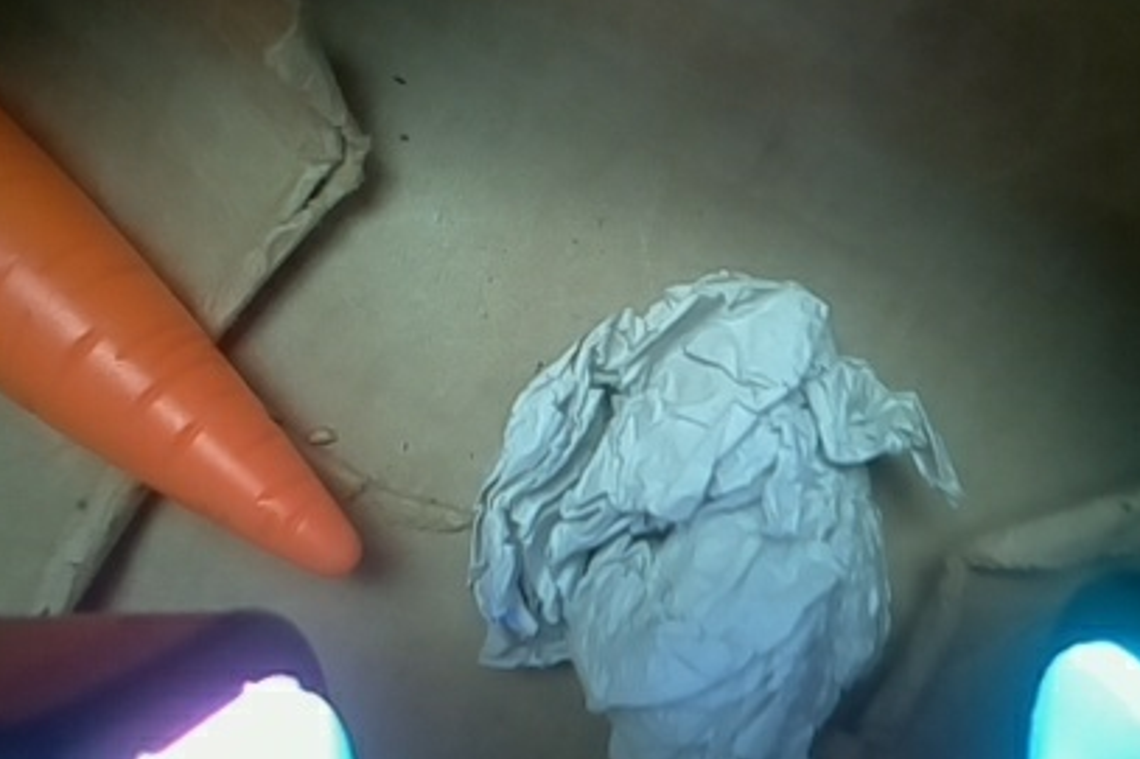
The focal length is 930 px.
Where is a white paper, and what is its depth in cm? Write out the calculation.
Position in the image: (682, 536)
Edges: (609, 714), (812, 296)
Apparent size = sqrt((812 - 609)^2 + (714 - 296)^2) = 465 px
True size: about 4.7 cm
Distance from the camera = focal length * true size / apparent size = 930 * 4.7 / 465 = 9.4 cm
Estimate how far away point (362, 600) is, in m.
0.127
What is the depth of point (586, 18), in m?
0.129
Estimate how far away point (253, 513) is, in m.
0.108
